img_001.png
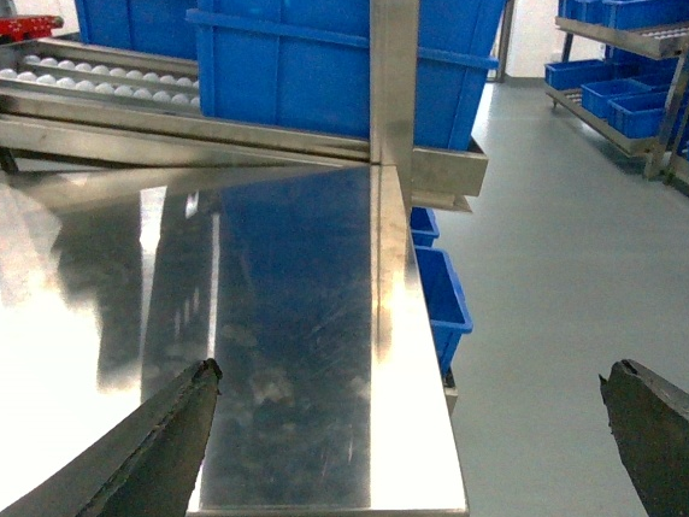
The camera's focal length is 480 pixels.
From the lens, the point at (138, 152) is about 758 mm away.
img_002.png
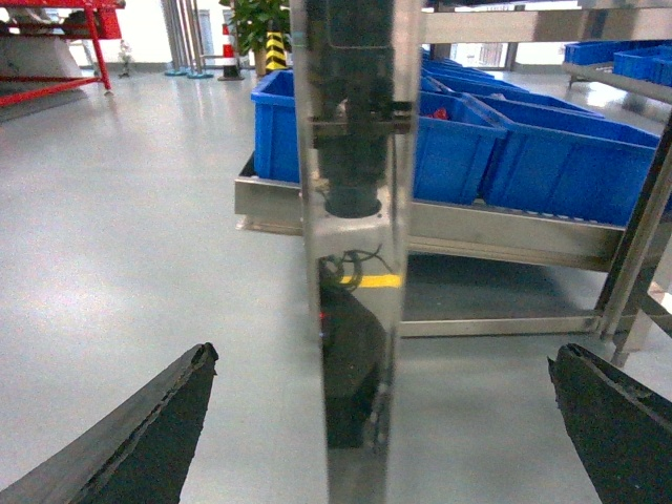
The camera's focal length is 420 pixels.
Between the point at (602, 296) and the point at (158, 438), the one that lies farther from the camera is the point at (602, 296).
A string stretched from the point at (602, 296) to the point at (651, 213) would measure 217 mm.
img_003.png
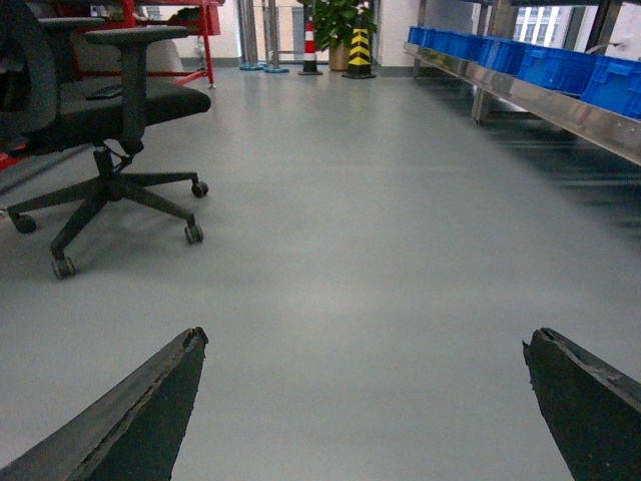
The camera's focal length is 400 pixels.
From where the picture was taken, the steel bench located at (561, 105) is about 1475 mm away.
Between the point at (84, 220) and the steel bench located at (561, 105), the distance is 1683 mm.
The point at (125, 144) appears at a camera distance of 1319 mm.
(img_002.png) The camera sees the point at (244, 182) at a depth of 782 mm.
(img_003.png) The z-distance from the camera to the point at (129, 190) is 1289 mm.
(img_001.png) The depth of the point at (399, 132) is 705 mm.
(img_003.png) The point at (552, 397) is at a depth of 89 mm.
